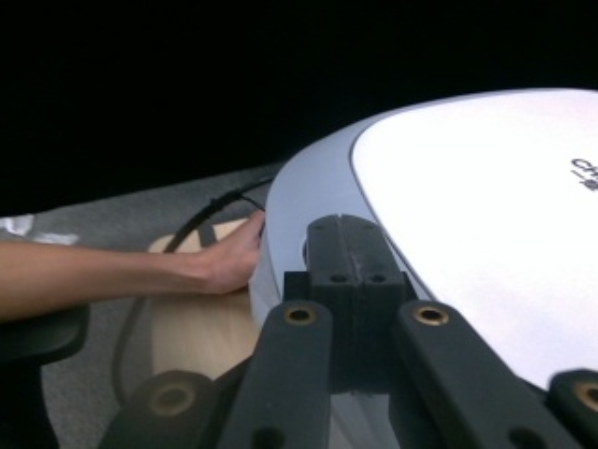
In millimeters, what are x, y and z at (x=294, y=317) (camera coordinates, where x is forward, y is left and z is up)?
(76, 1, -17)

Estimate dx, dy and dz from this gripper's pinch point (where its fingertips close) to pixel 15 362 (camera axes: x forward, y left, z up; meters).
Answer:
(0.223, 0.244, -0.107)

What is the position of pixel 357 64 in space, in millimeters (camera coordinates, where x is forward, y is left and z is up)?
(1082, -157, 427)

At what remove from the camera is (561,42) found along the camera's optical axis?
112.7cm

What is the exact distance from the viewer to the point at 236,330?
1.323ft

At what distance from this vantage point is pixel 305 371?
2.39 inches

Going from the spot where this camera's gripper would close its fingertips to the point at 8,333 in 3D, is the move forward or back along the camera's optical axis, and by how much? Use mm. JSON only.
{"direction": "forward", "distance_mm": 238}

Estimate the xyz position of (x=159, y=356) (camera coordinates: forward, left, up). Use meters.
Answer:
(0.383, 0.131, -0.124)

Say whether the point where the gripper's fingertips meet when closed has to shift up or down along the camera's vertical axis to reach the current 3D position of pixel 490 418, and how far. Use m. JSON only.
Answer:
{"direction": "down", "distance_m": 0.018}

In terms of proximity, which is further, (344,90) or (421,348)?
(344,90)

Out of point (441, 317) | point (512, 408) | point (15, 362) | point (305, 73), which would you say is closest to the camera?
point (512, 408)

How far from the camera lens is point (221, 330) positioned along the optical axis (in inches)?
15.89

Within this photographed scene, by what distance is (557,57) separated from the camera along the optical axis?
3.780 ft

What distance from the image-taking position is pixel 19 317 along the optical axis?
355 millimetres

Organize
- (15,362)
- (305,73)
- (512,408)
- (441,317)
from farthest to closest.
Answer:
(305,73), (15,362), (441,317), (512,408)

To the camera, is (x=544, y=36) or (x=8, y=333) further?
(x=544, y=36)

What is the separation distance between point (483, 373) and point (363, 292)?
0.098 feet

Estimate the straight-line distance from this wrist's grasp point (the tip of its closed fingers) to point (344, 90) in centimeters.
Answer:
108.3

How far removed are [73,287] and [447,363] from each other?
369 mm

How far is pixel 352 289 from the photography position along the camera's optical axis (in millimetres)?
85

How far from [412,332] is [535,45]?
136.2cm

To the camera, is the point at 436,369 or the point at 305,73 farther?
the point at 305,73

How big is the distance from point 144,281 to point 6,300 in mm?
111

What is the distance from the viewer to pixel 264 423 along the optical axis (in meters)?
0.052

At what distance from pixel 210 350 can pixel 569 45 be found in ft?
4.227

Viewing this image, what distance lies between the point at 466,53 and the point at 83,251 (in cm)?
111.8

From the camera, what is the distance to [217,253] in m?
0.384
